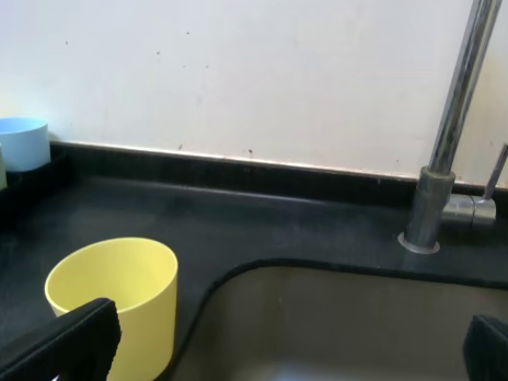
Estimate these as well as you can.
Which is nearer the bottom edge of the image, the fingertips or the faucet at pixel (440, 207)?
The fingertips are closer to the bottom edge than the faucet at pixel (440, 207).
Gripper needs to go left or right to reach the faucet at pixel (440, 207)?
My answer: right.
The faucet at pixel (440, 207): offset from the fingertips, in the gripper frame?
Using the gripper's own axes, the move from the fingertips to the faucet at pixel (440, 207) is 15.3 cm to the right, 11.3 cm down and 26.1 cm forward.
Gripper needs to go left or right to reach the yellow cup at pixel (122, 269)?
My answer: left.
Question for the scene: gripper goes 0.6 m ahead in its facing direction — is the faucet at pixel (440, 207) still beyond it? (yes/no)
No.
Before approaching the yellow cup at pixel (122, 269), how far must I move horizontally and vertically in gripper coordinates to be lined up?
Shift 12.6 cm to the left and 9.4 cm down.
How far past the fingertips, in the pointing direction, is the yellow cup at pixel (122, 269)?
Roughly 12.9 cm.
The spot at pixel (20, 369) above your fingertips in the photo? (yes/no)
No.
